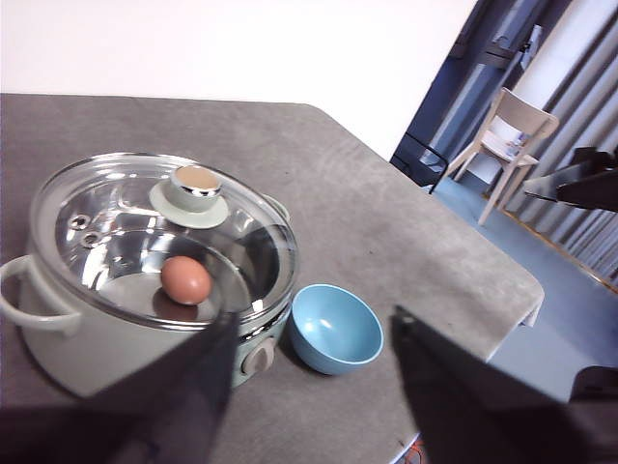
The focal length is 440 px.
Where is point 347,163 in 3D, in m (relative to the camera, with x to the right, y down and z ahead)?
(0.072, -0.160, 1.014)

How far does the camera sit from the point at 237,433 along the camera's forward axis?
42.5 cm

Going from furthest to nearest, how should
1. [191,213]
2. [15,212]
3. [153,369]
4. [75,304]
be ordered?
[15,212] → [191,213] → [75,304] → [153,369]

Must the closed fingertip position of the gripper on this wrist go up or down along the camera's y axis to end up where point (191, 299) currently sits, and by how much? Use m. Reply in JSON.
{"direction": "down", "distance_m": 0.040}

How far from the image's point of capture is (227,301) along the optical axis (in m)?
0.497

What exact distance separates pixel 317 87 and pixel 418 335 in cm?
119.3

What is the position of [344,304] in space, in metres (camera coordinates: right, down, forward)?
(0.036, 0.092, 0.563)

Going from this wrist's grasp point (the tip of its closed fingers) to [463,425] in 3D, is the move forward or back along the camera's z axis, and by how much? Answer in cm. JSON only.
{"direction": "back", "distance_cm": 4.7}

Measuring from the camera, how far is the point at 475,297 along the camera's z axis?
784 mm

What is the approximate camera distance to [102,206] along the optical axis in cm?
42.7

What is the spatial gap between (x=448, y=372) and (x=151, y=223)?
1.403 feet

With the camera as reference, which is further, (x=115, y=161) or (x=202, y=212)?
(x=115, y=161)

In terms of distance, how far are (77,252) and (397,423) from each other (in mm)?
384

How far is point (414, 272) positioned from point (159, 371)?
710 millimetres

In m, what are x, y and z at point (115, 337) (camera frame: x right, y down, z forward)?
(-0.150, 0.079, 0.329)

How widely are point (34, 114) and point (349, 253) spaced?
543 mm

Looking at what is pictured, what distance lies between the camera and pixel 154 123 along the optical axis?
80.9cm

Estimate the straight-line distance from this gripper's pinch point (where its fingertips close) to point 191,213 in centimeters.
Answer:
27.9

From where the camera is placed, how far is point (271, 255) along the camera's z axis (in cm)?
47.5

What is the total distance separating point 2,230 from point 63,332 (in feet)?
0.814

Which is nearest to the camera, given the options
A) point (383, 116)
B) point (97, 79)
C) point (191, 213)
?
point (191, 213)

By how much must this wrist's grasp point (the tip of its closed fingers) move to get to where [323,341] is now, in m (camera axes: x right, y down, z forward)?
(0.010, 0.109, 0.415)

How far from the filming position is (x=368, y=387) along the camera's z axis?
1.743ft

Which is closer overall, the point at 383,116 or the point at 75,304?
the point at 75,304

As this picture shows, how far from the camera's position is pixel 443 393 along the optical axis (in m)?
0.095

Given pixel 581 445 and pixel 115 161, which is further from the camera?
pixel 115 161

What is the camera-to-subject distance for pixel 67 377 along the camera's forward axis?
1.191 feet
